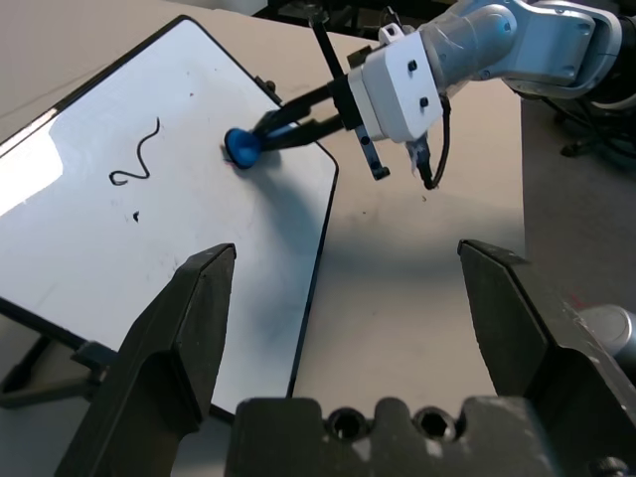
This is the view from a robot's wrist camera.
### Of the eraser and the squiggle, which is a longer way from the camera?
the eraser

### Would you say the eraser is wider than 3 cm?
nope

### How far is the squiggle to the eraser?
around 3.7 cm

